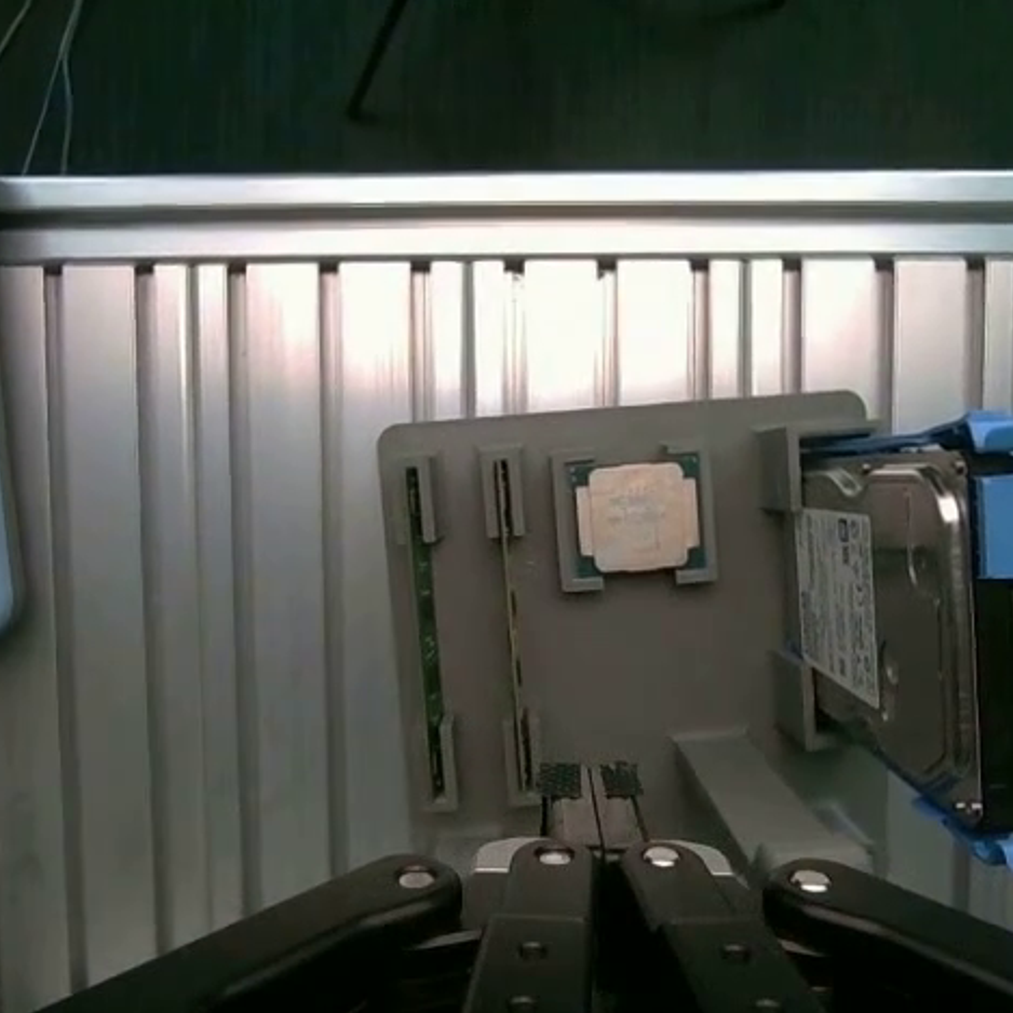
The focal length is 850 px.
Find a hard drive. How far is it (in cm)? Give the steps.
Location: (919, 644)
Edge pixels: (913, 450), (933, 803)
Apparent size = √((933 - 913)² + (803 - 450)²) = 354 px
Physical size ≈ 10.1 cm
Distance from the camera = focal length · physical size / apparent size = 850 · 10.1 / 354 = 24.3 cm
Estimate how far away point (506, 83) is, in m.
1.169
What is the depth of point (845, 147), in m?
1.173
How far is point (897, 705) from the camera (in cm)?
25.5
